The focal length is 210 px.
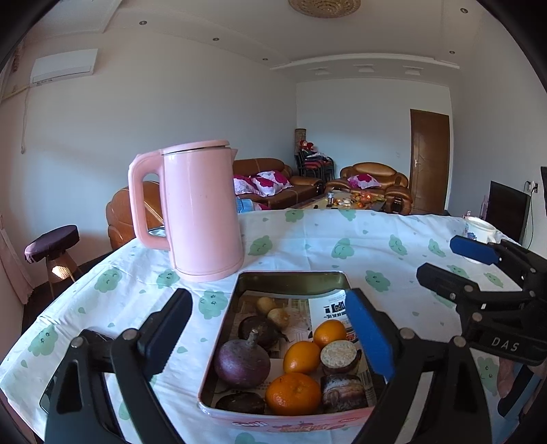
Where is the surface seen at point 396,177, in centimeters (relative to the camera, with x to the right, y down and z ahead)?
(236.9, -103.3, 321.2)

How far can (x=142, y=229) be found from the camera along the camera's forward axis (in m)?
0.300

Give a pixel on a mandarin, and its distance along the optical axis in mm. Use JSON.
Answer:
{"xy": [293, 393], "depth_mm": 129}

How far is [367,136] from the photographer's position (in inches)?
142.83

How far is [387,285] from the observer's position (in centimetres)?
30.4

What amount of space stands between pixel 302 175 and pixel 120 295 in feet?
13.839

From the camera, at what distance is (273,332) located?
0.213 m

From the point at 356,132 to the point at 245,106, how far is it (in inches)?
92.21

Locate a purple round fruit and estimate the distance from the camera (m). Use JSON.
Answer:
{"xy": [242, 362], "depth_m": 0.150}

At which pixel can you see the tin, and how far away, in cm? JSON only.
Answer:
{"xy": [291, 280], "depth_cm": 28.9}

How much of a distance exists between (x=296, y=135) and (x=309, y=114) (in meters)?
0.612

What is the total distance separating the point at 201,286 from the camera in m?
0.329

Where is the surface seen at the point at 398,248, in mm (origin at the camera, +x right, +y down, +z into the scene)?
(305, 35, 421)

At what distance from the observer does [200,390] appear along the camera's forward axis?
121mm

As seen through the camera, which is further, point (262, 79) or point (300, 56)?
point (262, 79)

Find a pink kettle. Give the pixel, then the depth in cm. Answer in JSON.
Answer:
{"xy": [202, 212], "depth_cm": 31.7}

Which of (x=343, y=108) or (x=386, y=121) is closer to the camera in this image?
(x=386, y=121)

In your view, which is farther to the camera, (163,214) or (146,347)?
(163,214)

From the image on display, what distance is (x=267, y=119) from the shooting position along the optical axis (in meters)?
3.566

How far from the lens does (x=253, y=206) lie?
5.456ft

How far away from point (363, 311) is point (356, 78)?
16.341 feet
